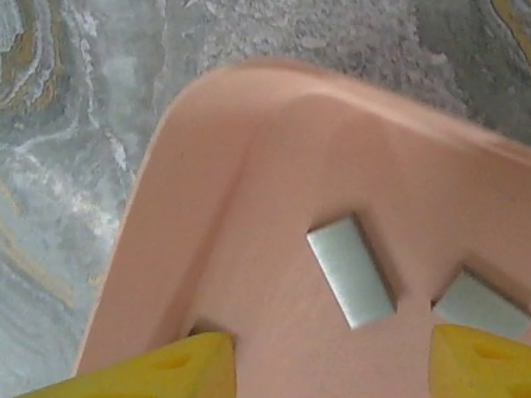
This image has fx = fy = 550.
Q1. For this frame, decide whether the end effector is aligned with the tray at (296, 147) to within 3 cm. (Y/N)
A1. Y

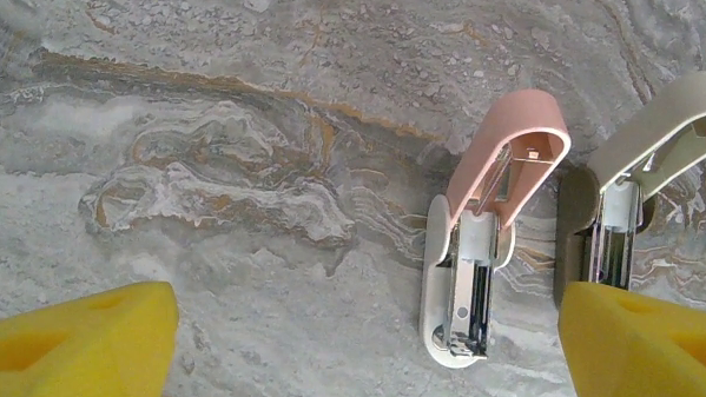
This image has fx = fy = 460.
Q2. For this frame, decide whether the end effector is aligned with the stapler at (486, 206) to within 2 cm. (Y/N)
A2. N

